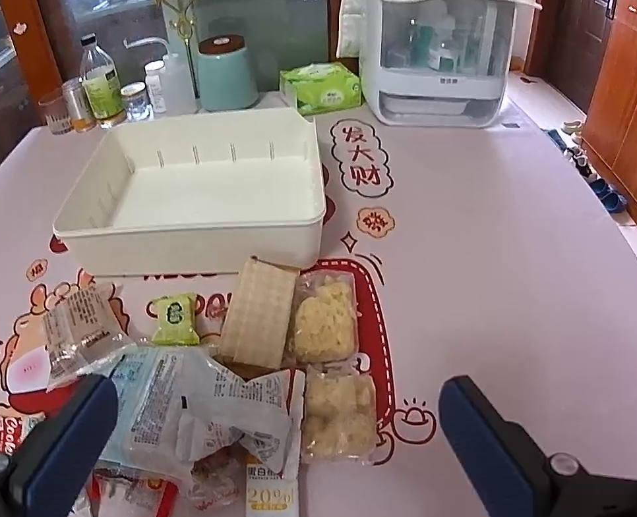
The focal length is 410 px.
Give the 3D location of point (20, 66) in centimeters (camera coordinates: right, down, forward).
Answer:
(-69.7, -46.9, 68.4)

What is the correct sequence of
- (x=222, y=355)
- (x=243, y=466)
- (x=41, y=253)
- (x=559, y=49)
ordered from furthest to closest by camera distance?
(x=559, y=49), (x=41, y=253), (x=222, y=355), (x=243, y=466)

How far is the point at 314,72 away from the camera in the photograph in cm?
68.9

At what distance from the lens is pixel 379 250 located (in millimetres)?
487

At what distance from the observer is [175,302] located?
41.2cm

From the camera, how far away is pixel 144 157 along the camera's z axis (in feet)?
1.932

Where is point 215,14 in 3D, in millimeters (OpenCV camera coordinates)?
(-194, -492, 684)

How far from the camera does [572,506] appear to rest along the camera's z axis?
0.058 meters

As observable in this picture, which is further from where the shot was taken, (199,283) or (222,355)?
(199,283)

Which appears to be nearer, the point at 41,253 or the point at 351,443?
the point at 351,443

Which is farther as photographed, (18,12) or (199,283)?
(18,12)

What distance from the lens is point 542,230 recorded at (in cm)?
51.5

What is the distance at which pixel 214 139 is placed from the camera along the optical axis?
1.897 feet

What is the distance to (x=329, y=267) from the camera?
0.469 m

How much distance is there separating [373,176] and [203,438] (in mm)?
439

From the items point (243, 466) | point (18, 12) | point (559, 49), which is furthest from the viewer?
point (559, 49)

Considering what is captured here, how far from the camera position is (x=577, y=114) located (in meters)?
2.370

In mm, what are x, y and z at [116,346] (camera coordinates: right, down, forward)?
(-194, 85, 348)

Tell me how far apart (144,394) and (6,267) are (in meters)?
0.361

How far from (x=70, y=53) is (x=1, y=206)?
0.378 m

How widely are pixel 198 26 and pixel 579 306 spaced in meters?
0.822

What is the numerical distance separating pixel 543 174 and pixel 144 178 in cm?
66.2

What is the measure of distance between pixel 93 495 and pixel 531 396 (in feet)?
1.414
